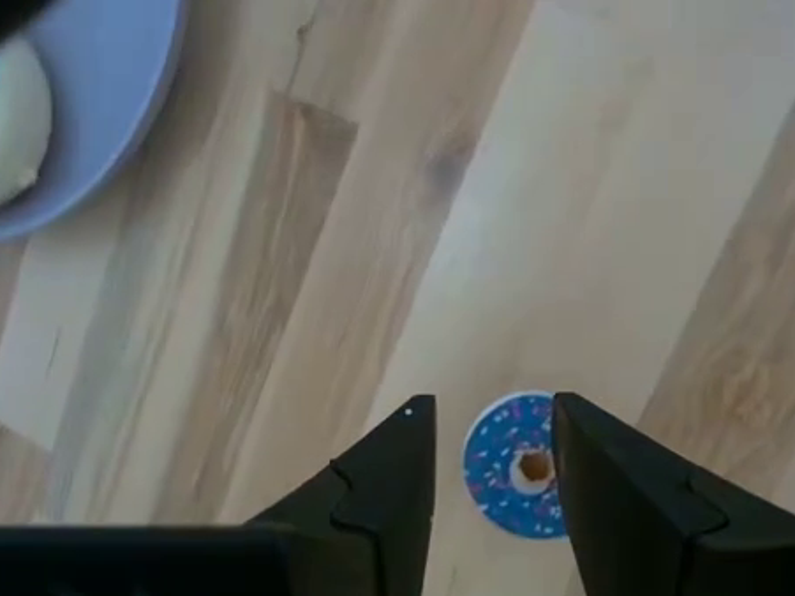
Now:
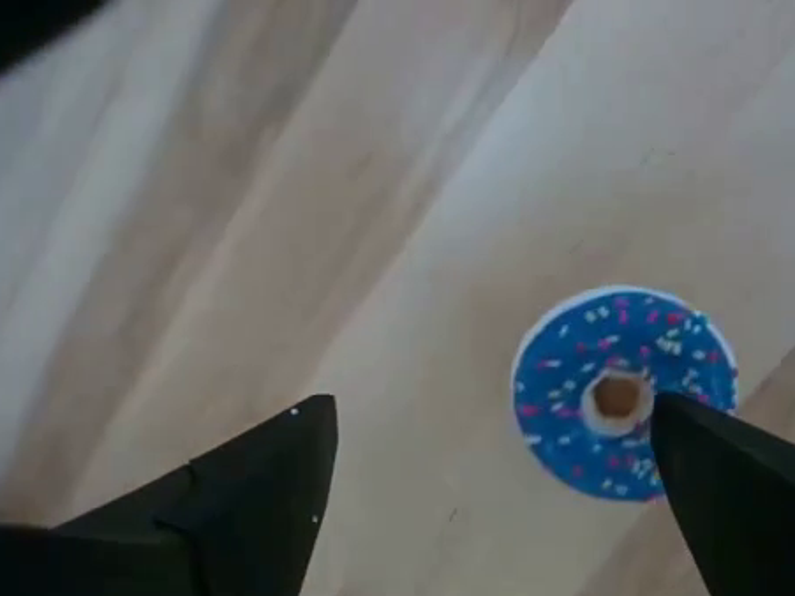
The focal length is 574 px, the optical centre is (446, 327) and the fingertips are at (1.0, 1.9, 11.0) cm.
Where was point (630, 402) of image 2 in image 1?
[544, 469]
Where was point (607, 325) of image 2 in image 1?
[508, 422]
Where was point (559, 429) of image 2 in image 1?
[498, 497]
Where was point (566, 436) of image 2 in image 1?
[504, 500]
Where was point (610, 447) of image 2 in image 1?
[535, 501]
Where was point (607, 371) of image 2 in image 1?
[520, 451]
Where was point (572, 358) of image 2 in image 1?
[493, 448]
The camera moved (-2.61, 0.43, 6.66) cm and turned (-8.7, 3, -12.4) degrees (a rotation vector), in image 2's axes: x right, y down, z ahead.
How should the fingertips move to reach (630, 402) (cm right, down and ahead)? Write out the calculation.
Same point in image 1: (544, 469)
Lens distortion: small
Without the rotation = (544, 469) rotated by (8.7, -3, 12.4) degrees = (489, 393)
Disparity in x = 489 - 630 = -141 px
Pixels from centre = 489 - 446 = 43 px
Depth = (focal length · move right - pixels from centre · move ahead) / disparity = (574 · (-2.61) - 43 · 6.66) / (-141) = (-1498.14 - 286.38) / (-141) = -1784.52 / (-141) = 12.7 cm
Right of the camera = (x - centre x) · depth / focal length = (630 - 446) · 12.7 / 574 = 4.1 cm
Down from the camera = (y - centre y) · depth / focal length = (402 - 327) · 12.7 / 574 = 1.7 cm
From the fingertips = (right, down, depth) - fingertips = (4.1, 1.7, 12.7) - (1.0, 1.9, 11.0) = (3.1, -0.2, 1.7) cm
Would the fingertips close on that exact spot? no
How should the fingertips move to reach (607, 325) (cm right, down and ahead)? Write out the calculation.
Same point in image 1: (508, 422)
Lens distortion: small
Without the rotation = (508, 422) rotated by (8.7, -3, 12.4) degrees = (465, 342)
Disparity in x = 465 - 607 = -142 px
Pixels from centre = 465 - 446 = 19 px
Depth = (focal length · move right - pixels from centre · move ahead) / disparity = (574 · (-2.61) - 19 · 6.66) / (-142) = (-1498.14 - 126.54) / (-142) = -1624.68 / (-142) = 11.4 cm
Right of the camera = (x - centre x) · depth / focal length = (607 - 446) · 11.4 / 574 = 3.2 cm
Down from the camera = (y - centre y) · depth / focal length = (325 - 327) · 11.4 / 574 = 0.0 cm
From the fingertips = (right, down, depth) - fingertips = (3.2, 0.0, 11.4) - (1.0, 1.9, 11.0) = (2.2, -1.9, 0.4) cm
Would the fingertips close on that exact spot? maybe
